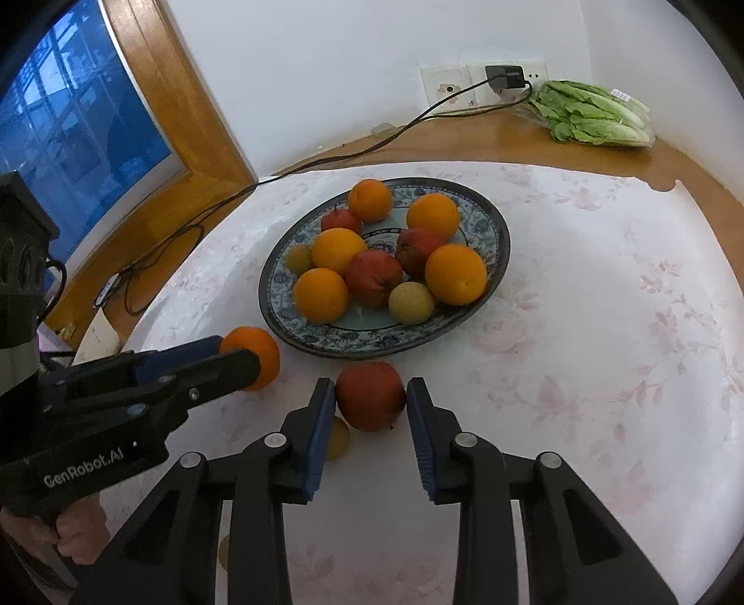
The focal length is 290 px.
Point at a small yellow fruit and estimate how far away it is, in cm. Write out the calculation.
Pixel: (412, 303)
Edge pixels: (390, 310), (431, 296)
Span in the image = sqrt((431 - 390)^2 + (310 - 296)^2) = 43 px
Actual span: about 2.2 cm
Depth = focal length * actual span / span in the image = 290 * 2.2 / 43 = 14.8 cm
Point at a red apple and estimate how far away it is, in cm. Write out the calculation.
Pixel: (373, 274)
Edge pixels: (357, 300), (387, 253)
Span in the image = sqrt((387 - 357)^2 + (300 - 253)^2) = 56 px
Actual span: about 3.1 cm
Depth = focal length * actual span / span in the image = 290 * 3.1 / 56 = 16.1 cm
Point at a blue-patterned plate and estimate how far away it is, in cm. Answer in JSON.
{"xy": [365, 332], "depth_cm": 16.0}
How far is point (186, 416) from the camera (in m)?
0.090
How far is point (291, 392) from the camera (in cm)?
15.8
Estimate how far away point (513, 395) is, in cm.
12.1
